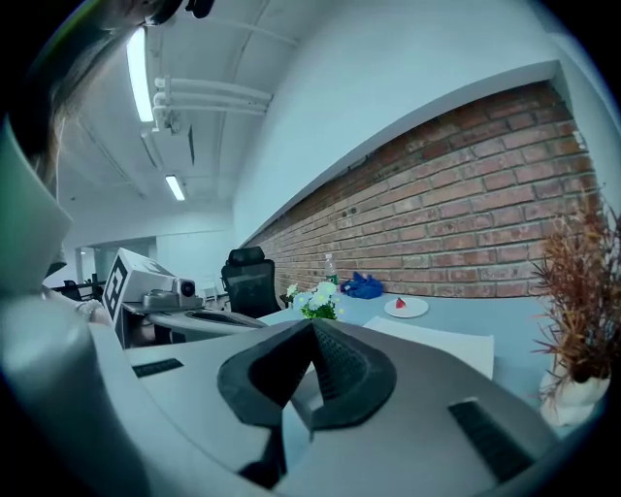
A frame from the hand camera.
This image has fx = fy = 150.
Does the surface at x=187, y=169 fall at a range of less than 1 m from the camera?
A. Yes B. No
B. No
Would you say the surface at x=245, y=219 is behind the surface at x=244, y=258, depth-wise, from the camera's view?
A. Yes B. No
A. Yes
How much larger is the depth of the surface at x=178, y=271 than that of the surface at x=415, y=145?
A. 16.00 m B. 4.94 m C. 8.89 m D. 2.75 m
D. 2.75 m
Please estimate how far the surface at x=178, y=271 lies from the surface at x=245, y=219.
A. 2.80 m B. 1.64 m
A. 2.80 m
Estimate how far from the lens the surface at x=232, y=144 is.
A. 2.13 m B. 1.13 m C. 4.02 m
A. 2.13 m
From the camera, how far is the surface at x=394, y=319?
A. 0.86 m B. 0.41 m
B. 0.41 m
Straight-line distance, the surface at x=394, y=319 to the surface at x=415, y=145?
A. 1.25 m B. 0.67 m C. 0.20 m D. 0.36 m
B. 0.67 m
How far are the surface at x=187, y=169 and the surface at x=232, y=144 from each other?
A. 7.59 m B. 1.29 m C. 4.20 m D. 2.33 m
B. 1.29 m
